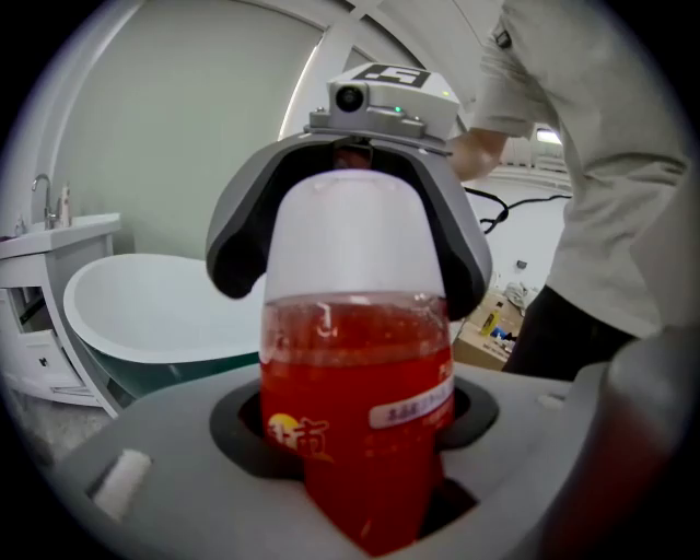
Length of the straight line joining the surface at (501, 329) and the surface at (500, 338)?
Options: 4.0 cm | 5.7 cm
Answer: 5.7 cm
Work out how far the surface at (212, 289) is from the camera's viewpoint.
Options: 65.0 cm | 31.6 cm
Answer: 65.0 cm
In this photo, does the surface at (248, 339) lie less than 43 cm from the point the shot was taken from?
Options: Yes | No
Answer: No
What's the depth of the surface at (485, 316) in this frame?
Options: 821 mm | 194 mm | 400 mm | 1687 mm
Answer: 821 mm
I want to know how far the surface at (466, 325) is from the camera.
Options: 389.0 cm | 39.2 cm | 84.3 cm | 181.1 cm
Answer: 84.3 cm
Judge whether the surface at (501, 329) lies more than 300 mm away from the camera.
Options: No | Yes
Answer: Yes
